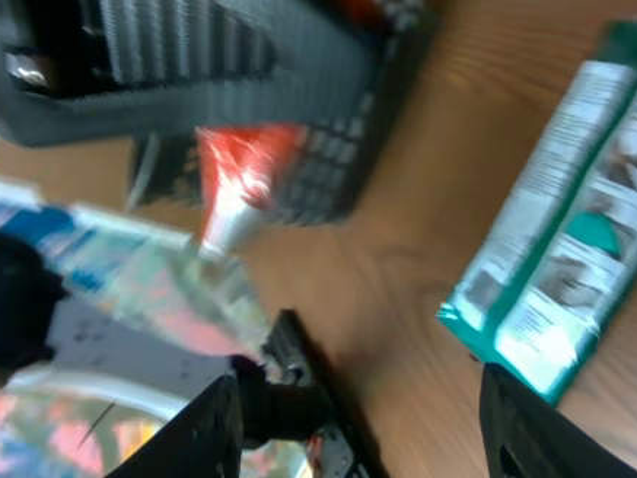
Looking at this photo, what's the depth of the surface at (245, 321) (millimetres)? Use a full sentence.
Along the camera's viewing axis, the surface at (245, 321) is 1158 mm out.
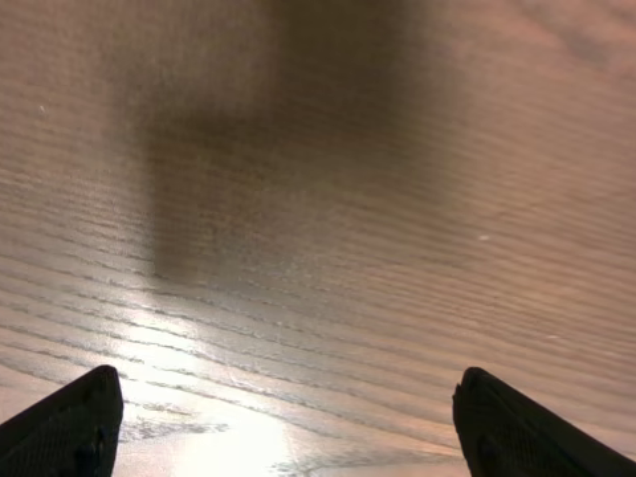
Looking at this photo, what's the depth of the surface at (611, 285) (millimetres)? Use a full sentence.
Along the camera's viewing axis, the surface at (611, 285) is 205 mm out.
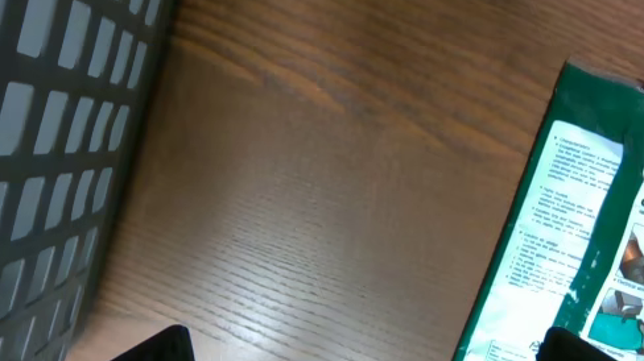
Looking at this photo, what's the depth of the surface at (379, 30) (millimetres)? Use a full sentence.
Along the camera's viewing axis, the surface at (379, 30) is 290 mm out.
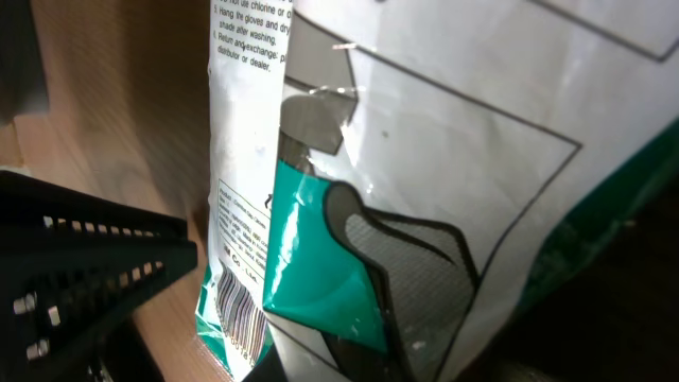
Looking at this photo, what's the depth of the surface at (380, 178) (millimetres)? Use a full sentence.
Along the camera's viewing axis, the surface at (380, 178) is 68 mm out.
